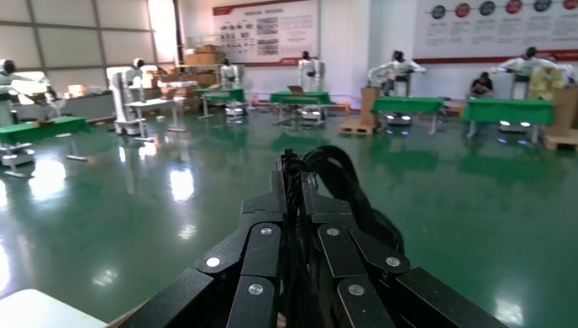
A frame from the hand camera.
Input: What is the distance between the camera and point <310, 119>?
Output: Roughly 8.97 meters.
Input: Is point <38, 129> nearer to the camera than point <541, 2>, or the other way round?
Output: Point <38, 129>.
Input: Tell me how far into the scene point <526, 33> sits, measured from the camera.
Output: Roughly 7.67 meters.
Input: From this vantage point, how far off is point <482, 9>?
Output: Roughly 7.87 meters.
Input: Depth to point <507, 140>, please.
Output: Roughly 6.93 meters.
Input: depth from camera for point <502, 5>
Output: Roughly 7.72 meters.
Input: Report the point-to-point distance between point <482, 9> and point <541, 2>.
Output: Roughly 0.98 meters.
